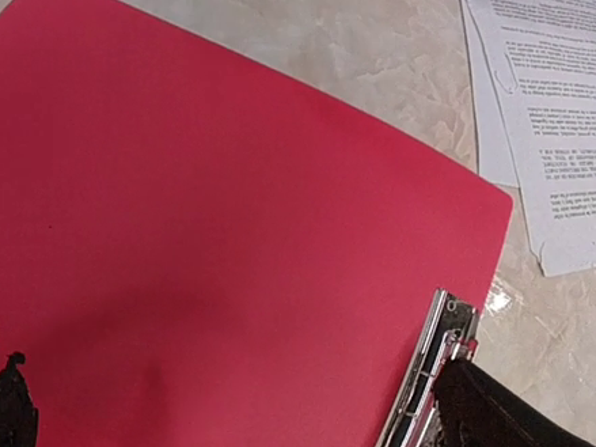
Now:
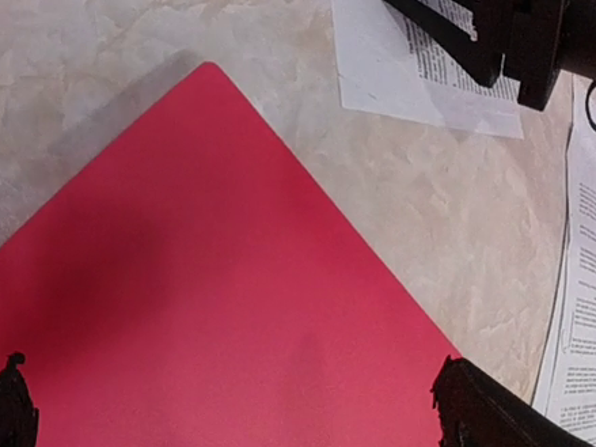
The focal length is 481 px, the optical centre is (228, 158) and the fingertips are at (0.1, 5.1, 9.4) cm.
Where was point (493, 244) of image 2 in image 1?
[347, 10]
